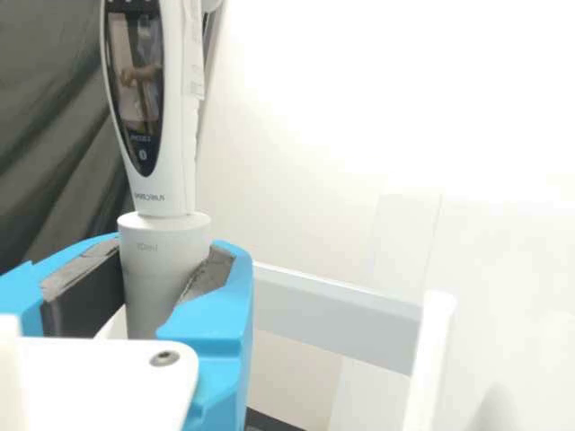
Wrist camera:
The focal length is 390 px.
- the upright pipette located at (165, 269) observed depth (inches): 4
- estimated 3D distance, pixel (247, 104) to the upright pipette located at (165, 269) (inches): 36
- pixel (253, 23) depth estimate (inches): 38
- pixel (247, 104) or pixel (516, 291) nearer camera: pixel (516, 291)
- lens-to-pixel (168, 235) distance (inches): 4
